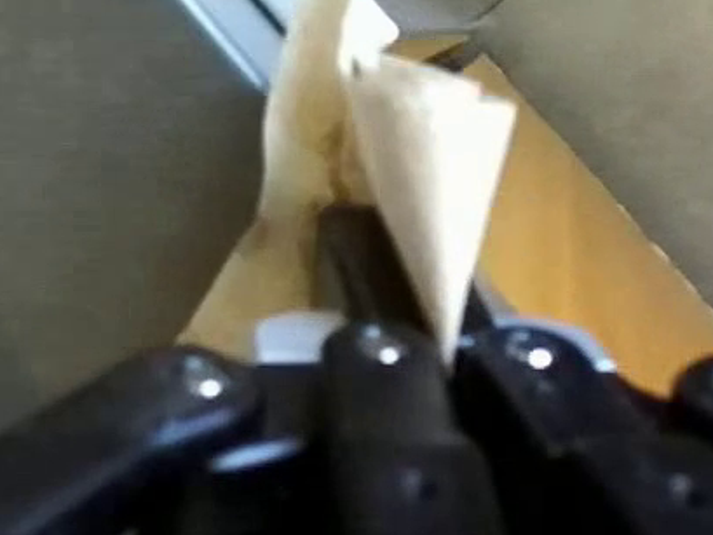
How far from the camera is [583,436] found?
114 mm

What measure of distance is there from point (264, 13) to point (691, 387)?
12.6 centimetres

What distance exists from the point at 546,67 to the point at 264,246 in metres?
0.91

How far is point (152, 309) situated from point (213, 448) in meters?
0.09

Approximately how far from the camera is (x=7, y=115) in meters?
0.20

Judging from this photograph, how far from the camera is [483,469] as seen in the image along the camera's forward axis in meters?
0.10

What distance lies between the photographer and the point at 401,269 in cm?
15.1

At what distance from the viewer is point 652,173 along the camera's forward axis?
3.499 ft

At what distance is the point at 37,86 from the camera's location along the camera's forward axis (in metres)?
0.20

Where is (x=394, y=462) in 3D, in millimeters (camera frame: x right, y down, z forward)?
(3, 15, 104)

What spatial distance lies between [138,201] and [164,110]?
15 millimetres

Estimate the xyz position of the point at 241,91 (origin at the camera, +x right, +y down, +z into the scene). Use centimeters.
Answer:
(-1.7, -2.7, 19.2)

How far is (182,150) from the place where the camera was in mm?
195

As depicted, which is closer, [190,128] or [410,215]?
[410,215]

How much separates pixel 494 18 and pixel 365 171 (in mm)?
919

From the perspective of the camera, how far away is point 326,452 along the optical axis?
0.352 ft

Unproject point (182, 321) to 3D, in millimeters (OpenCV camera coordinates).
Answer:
(-28, 9, 201)

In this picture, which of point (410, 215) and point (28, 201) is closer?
point (410, 215)

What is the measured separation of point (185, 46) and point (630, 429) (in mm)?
103

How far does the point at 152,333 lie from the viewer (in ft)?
0.66
